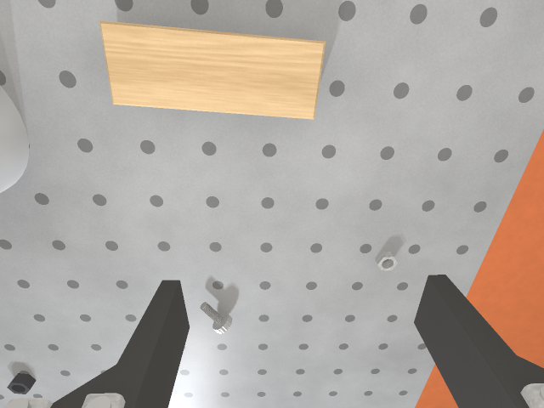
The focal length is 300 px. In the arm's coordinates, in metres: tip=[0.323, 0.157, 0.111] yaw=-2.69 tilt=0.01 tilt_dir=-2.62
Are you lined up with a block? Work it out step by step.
Block: pixel (212, 70)
Where the gripper would land: (287, 202)
Gap right in the image ≈ -0.028 m
Gap up in the image ≈ 0.063 m
Image right, in the arm's axes = (cos(yaw), sin(yaw)) = (cos(-2.69), sin(-2.69)) = (-0.900, -0.436)
Image up, in the arm's axes = (-sin(yaw), cos(yaw)) = (0.436, -0.900)
Move = gap right × image right + gap up × image up = -0.028 × (-0.900, -0.436) + 0.063 × (0.436, -0.900) = (0.053, -0.044) m
New position = tip + move = (0.323, 0.157) + (0.053, -0.044) = (0.376, 0.113) m
Length of the move = √(0.053² + (-0.044)²) = 0.069 m
Lined up (within 0.02 m)? 0.069 ≥ 0.02, so no
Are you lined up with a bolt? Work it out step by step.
Bolt: pixel (218, 319)
Where the gripper would land: (287, 202)
Gap right in the image ≈ -0.040 m
Gap up in the image ≈ -0.074 m
Image right, in the arm's axes = (cos(yaw), sin(yaw)) = (cos(-2.69), sin(-2.69)) = (-0.900, -0.436)
Image up, in the arm's axes = (-sin(yaw), cos(yaw)) = (0.436, -0.900)
Move = gap right × image right + gap up × image up = -0.040 × (-0.900, -0.436) + (-0.074) × (0.436, -0.900) = (0.004, 0.084) m
New position = tip + move = (0.323, 0.157) + (0.004, 0.084) = (0.327, 0.241) m
Length of the move = √(0.004² + 0.084²) = 0.084 m
Lined up (within 0.02 m)? 0.084 ≥ 0.02, so no
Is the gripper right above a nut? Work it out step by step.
Nut: pixel (387, 264)
Where the gripper would land: (287, 202)
Gap right in the image ≈ 0.057 m
Gap up in the image ≈ -0.041 m
Image right, in the arm's axes = (cos(yaw), sin(yaw)) = (cos(-2.69), sin(-2.69)) = (-0.900, -0.436)
Image up, in the arm's axes = (-sin(yaw), cos(yaw)) = (0.436, -0.900)
Move = gap right × image right + gap up × image up = 0.057 × (-0.900, -0.436) + (-0.041) × (0.436, -0.900) = (-0.069, 0.012) m
New position = tip + move = (0.323, 0.157) + (-0.069, 0.012) = (0.254, 0.169) m
Length of the move = √((-0.069)² + 0.012²) = 0.070 m
Lined up (within 0.02 m)? 0.070 ≥ 0.02, so no
